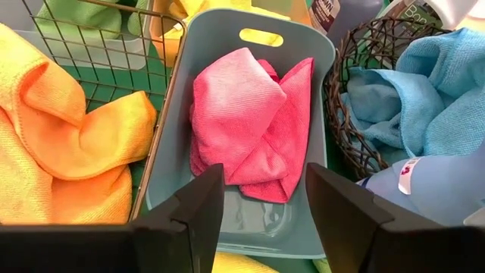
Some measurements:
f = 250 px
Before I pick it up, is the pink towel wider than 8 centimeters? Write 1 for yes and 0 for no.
1
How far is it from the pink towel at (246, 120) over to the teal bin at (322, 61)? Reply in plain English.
It's about 14.3 centimeters.
